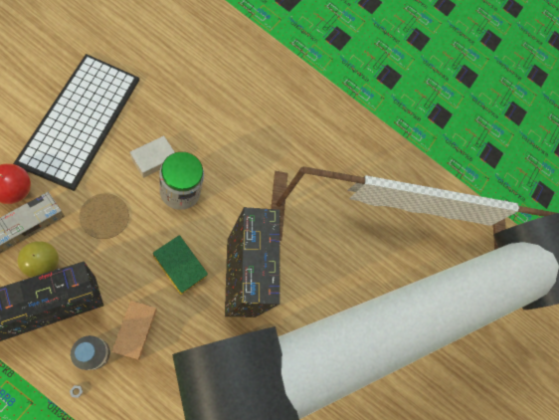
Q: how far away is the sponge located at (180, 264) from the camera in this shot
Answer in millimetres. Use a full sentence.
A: The estimated depth of the sponge located at (180, 264) from the camera is 940 mm.
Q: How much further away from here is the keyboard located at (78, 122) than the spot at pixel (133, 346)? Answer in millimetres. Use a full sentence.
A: The keyboard located at (78, 122) is farther from the camera than the spot at pixel (133, 346) by 137 mm.
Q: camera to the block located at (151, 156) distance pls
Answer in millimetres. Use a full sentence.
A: By my estimate, the block located at (151, 156) is 993 mm from the camera.
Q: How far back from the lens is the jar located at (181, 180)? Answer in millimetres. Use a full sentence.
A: The jar located at (181, 180) has a depth from the camera of 898 mm.
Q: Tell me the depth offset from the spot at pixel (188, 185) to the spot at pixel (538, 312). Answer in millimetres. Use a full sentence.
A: Subtracting the depth of the spot at pixel (188, 185) from that of the spot at pixel (538, 312) gives 232 mm.
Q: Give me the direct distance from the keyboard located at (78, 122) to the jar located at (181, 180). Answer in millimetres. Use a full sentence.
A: Measured point to point, the keyboard located at (78, 122) and the jar located at (181, 180) are 289 mm apart.
